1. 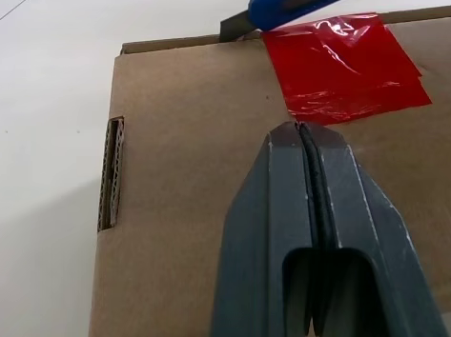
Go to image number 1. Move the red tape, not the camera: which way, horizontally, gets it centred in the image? left
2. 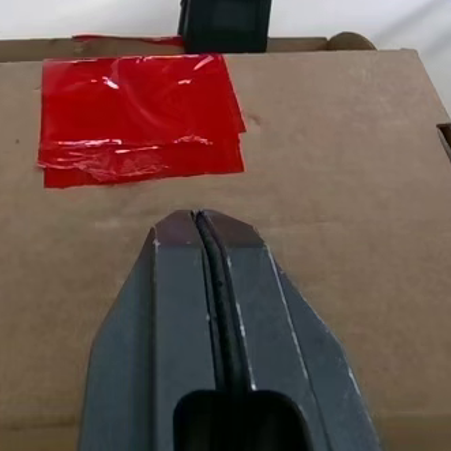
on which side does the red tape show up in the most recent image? left
